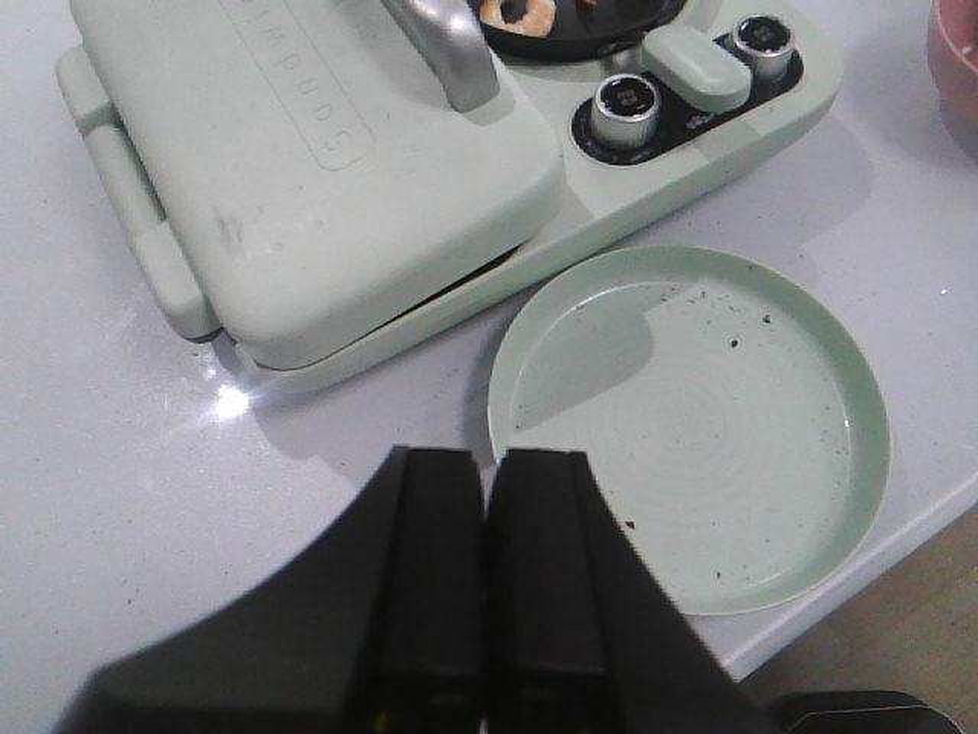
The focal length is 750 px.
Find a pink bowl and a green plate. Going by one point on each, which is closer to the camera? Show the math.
Pink bowl: pixel (952, 34), depth: about 44.8 cm
Green plate: pixel (718, 398), depth: about 37.3 cm
Comparison: 37.3 < 44.8
Closer to the camera: green plate
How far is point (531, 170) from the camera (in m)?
0.317
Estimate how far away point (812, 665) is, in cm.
101.9
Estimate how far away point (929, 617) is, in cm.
104.1
